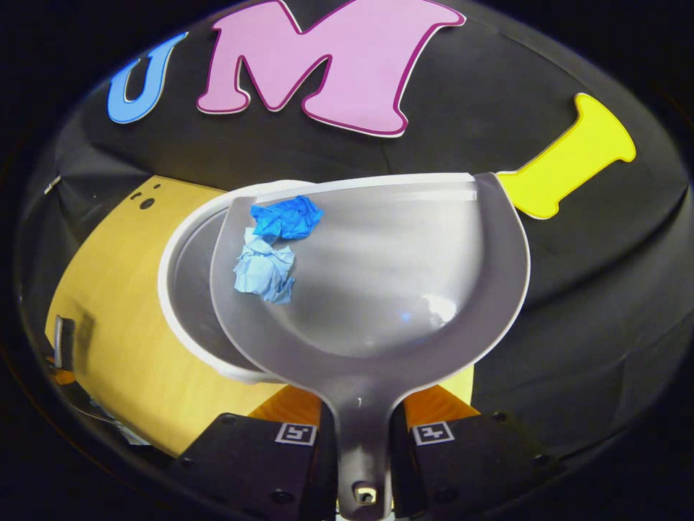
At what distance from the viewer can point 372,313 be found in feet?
0.481

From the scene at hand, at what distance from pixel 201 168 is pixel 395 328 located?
59.0cm

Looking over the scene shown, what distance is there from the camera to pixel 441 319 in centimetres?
13.3

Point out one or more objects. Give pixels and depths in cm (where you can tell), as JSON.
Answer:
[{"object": "bench", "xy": [111, 304]}, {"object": "garbage bin", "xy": [182, 318]}, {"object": "pale blue paper wad", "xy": [264, 269], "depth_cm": 15.9}, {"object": "grey dustpan", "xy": [400, 290], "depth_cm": 14.9}, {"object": "bright blue wad", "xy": [288, 218], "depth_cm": 16.7}]

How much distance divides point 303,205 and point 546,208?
391 millimetres

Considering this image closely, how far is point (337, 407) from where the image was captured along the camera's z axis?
90mm

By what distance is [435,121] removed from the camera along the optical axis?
240mm

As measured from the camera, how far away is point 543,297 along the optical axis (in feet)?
1.566

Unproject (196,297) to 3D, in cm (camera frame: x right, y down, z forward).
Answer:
(-14.5, 3.9, 18.5)

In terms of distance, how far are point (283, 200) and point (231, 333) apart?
4.75 inches

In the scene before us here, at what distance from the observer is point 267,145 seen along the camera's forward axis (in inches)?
14.02

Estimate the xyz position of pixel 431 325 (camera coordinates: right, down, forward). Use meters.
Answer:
(0.053, 0.047, 0.133)

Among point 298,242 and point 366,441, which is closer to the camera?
point 366,441

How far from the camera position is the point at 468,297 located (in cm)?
13.1

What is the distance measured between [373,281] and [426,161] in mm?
267

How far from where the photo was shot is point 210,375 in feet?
0.964

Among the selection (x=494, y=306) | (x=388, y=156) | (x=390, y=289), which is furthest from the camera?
(x=388, y=156)

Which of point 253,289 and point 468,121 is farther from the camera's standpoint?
point 468,121
